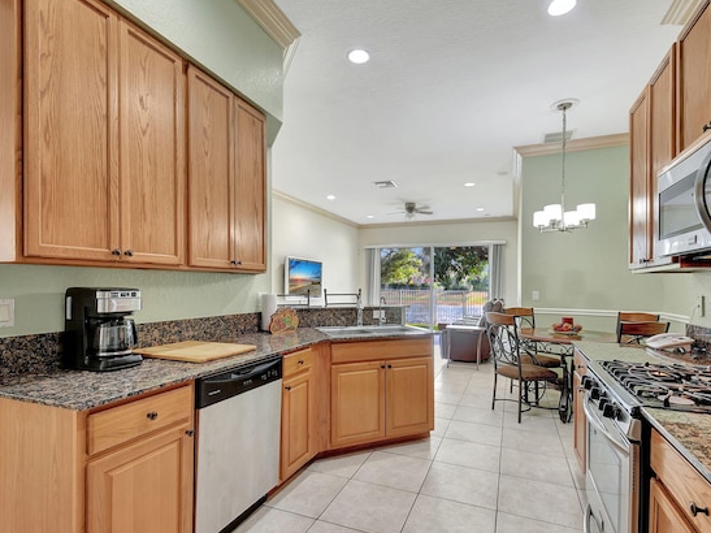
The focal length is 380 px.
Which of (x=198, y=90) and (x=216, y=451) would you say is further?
(x=198, y=90)

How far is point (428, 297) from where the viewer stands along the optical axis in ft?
28.9

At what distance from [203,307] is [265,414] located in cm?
84

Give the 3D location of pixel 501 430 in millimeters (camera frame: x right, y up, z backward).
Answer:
(1272, -1436, -3290)

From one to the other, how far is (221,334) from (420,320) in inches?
267

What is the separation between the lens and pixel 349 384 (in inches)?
109

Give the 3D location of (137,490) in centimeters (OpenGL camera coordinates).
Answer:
(-82, -84, -143)

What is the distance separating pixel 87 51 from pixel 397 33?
1729 mm

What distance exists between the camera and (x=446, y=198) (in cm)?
662

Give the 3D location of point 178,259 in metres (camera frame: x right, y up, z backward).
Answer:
(-0.93, 0.04, -2.02)

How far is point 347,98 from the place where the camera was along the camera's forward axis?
3267mm

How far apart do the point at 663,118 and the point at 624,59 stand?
941 millimetres

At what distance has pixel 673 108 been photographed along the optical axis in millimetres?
1918

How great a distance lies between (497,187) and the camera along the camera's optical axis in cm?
588

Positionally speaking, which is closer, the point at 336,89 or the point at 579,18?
the point at 579,18

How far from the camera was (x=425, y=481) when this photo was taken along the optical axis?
8.01 feet

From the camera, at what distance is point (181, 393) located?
1.61m

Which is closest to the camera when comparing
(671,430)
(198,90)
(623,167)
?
(671,430)

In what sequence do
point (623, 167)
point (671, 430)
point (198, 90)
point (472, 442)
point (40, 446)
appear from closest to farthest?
point (671, 430), point (40, 446), point (198, 90), point (472, 442), point (623, 167)

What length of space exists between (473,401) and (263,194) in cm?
311

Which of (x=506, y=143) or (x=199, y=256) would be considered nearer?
(x=199, y=256)

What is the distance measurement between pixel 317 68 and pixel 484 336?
4644mm

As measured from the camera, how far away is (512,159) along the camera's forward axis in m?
4.67
